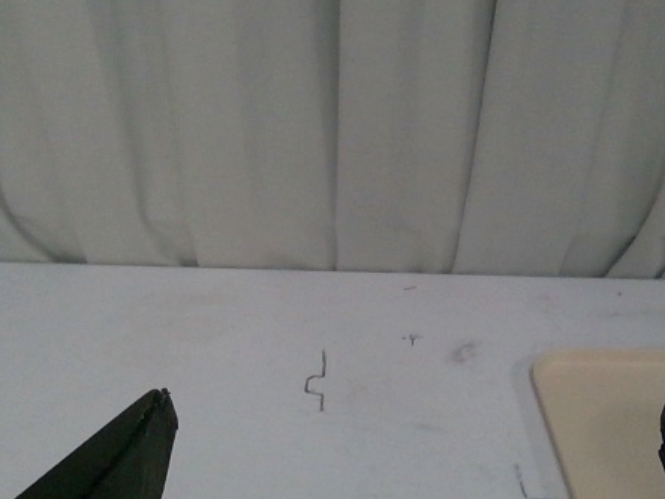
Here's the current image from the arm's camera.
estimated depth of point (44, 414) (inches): 17.6
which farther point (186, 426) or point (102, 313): point (102, 313)
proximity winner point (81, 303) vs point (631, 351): point (631, 351)
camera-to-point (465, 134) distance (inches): 20.4
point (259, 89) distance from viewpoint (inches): 19.9
